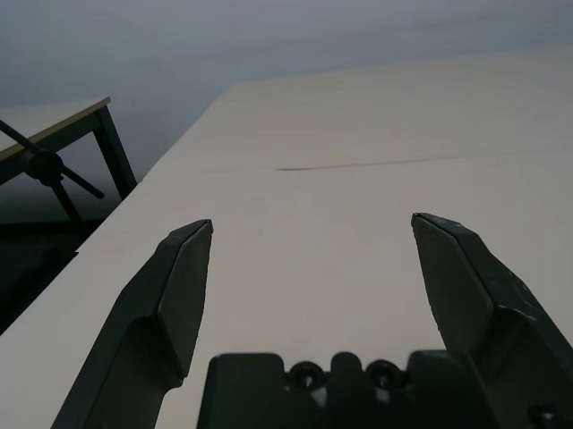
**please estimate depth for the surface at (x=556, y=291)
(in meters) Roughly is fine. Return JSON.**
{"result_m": 0.23}

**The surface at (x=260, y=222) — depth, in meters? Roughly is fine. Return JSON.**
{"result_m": 0.35}

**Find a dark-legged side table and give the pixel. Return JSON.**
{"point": [54, 121]}

